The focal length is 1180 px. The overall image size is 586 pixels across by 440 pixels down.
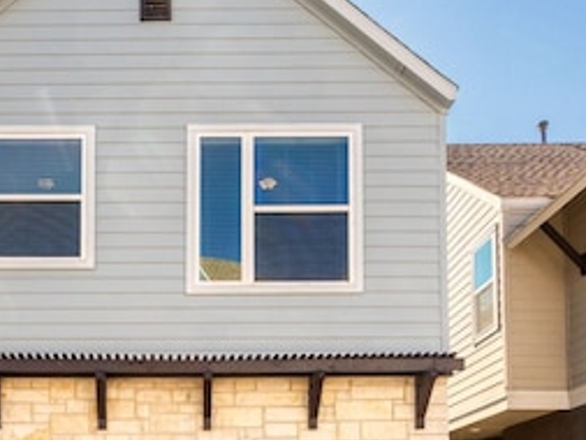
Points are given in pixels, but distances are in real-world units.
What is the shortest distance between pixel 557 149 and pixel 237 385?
34.7 feet

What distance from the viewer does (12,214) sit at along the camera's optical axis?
38.1 feet

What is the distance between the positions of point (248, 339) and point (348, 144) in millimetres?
2205

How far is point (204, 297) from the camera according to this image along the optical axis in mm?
11611

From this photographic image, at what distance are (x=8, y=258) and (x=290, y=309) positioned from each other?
284cm

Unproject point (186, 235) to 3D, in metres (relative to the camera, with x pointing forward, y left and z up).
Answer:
(11.69, 1.06, -0.15)

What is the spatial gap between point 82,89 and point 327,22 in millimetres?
2583

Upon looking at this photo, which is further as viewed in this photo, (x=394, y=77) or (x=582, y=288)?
(x=582, y=288)

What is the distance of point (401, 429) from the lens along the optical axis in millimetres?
11537

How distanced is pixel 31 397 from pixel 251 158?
323 cm

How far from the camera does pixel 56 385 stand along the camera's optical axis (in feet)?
36.9

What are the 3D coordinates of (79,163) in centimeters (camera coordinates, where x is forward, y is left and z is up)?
(1175, 214, 57)

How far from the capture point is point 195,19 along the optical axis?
1213 centimetres

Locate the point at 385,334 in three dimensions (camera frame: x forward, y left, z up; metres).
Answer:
(11.67, -0.90, -1.12)

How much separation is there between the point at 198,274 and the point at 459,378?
25.5ft

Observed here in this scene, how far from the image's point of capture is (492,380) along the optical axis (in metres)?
16.4

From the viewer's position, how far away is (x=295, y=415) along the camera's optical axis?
11.5 m

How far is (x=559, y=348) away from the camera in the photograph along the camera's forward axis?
15879 millimetres

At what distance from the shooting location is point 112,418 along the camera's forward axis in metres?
11.3

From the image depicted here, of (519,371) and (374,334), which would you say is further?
(519,371)
